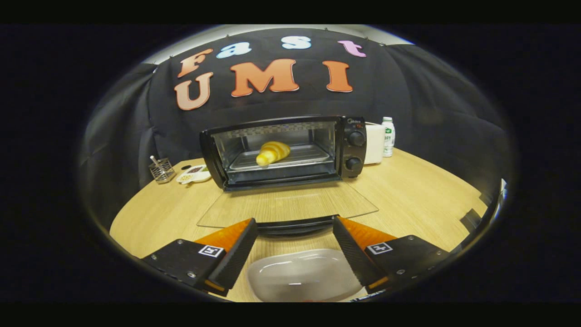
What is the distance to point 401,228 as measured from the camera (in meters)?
0.186

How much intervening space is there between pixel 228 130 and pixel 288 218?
0.222m

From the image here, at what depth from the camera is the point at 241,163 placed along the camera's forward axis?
0.345 metres

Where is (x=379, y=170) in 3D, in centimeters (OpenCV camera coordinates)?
(25.6, 0.3, 39.8)

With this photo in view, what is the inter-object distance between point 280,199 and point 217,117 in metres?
0.771

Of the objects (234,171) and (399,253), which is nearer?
(399,253)

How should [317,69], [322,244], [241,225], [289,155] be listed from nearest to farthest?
[241,225]
[322,244]
[289,155]
[317,69]

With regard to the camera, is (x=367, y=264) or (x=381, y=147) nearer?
(x=367, y=264)

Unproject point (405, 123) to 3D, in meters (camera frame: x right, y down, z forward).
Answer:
(0.796, -0.381, 0.797)

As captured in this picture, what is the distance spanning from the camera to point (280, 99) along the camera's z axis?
74.9 centimetres

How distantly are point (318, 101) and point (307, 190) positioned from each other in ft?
2.194

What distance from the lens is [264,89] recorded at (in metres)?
0.713

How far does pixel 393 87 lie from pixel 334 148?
0.911 m

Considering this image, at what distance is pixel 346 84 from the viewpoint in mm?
707

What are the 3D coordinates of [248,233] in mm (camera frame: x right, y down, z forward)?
(-42, 67, 120)

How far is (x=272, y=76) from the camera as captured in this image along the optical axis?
0.676m

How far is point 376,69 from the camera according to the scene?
24.91 inches

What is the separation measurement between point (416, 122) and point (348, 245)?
3.935 ft

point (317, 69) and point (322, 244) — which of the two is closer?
point (322, 244)

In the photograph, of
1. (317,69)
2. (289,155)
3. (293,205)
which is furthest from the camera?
(317,69)

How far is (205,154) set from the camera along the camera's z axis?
0.934 feet

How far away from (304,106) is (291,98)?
0.095 metres

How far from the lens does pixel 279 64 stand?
637mm
